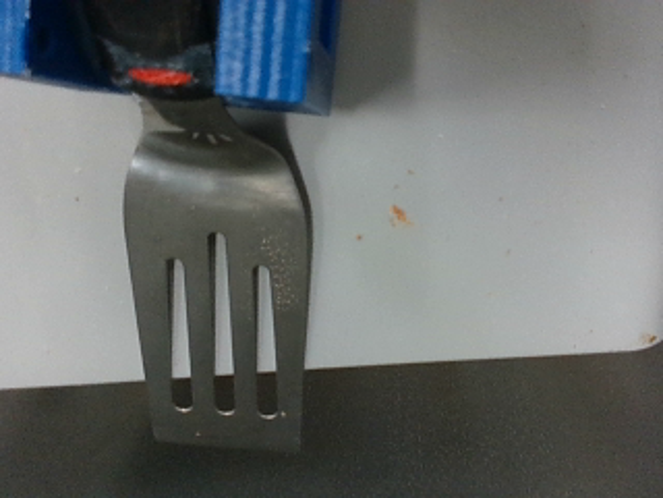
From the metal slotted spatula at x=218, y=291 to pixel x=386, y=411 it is 228 millimetres.
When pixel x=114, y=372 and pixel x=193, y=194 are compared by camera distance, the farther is pixel x=114, y=372.
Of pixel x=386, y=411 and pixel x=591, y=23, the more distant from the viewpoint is pixel x=386, y=411.
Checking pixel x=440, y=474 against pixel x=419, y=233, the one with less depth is pixel x=419, y=233.
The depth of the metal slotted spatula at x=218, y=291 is 155 millimetres.
